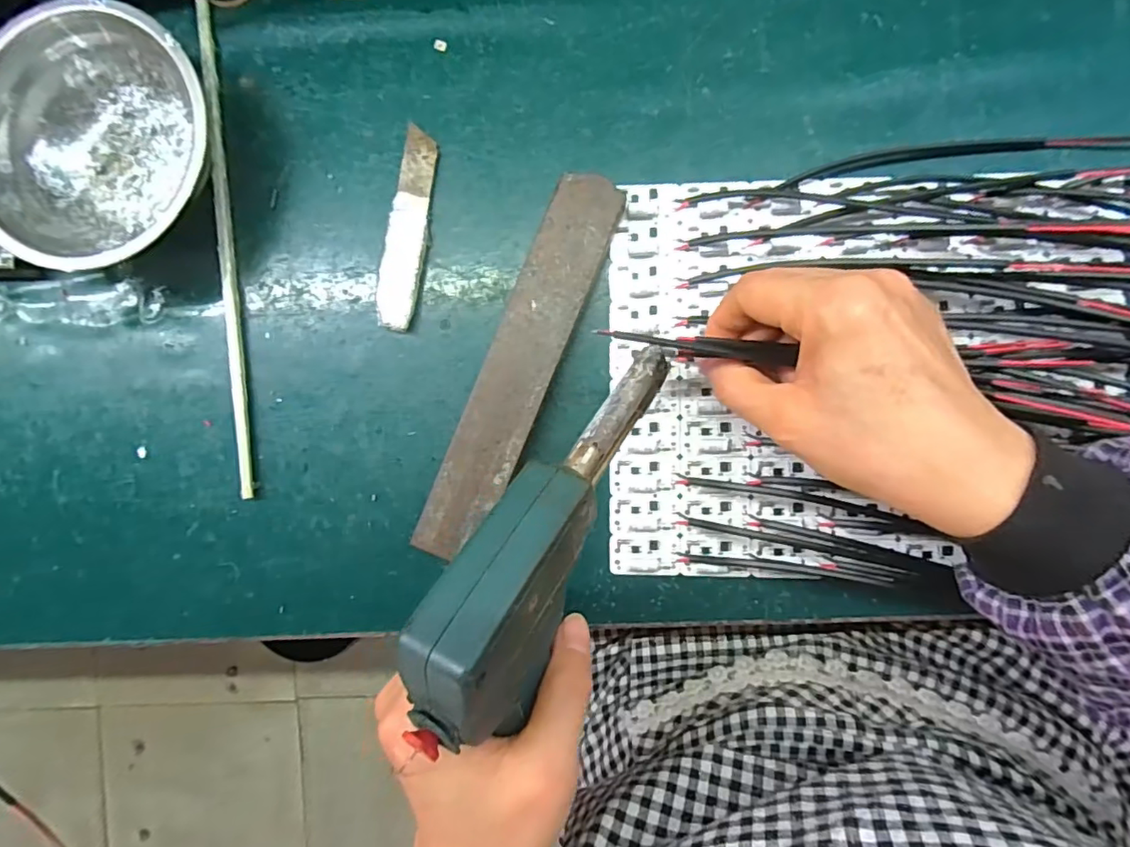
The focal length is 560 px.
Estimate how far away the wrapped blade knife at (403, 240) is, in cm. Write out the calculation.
Edges: (427, 134), (389, 330)
Real span parallel to the image plane ≈ 10.4 cm
Apparent span = √((427 - 389)² + (330 - 134)²) = 200 px
Distance from the camera = focal length × real span / apparent span = 560 × 10.4 / 200 = 29.1 cm
